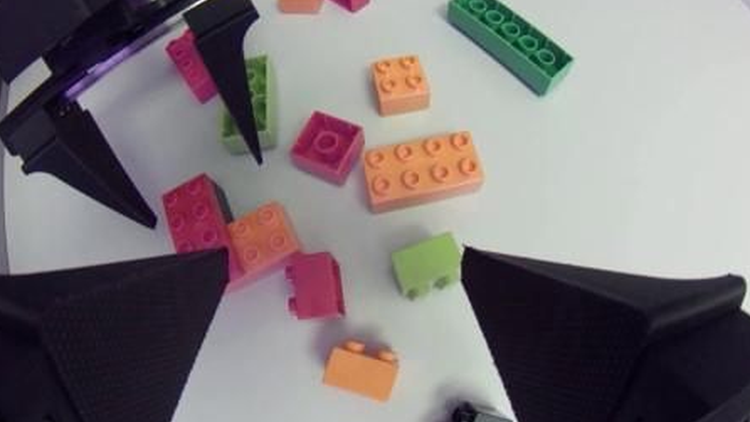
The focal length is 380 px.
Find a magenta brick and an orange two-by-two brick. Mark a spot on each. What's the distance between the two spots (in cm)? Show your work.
Magenta brick: pixel (325, 152), depth: about 21.3 cm
Orange two-by-two brick: pixel (359, 372), depth: about 15.1 cm
Offset across the image: about 10.0 cm
Depth offset = 21.3 - 15.1 = 6.2 cm
Distance = sqrt(offset across the image^2 + depth offset^2) = sqrt(10.0^2 + 6.2^2) = 11.8 cm
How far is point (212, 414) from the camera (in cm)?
17.1
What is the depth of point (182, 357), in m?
0.076
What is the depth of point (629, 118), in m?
0.221
